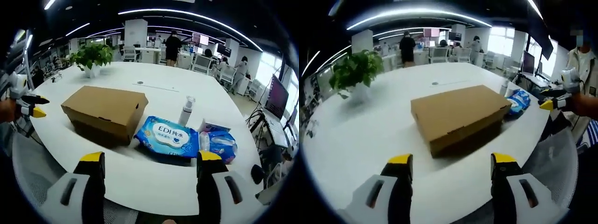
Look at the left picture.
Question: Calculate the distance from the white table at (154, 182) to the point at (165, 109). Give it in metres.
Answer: 0.290 metres

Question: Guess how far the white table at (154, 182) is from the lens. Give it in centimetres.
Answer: 19.5 centimetres

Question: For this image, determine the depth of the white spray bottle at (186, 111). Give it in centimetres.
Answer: 28.5 centimetres

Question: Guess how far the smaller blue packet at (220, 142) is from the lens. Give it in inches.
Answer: 8.7 inches

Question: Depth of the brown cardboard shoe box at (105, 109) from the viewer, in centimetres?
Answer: 25.7 centimetres

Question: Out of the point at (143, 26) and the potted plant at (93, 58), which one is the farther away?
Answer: the point at (143, 26)

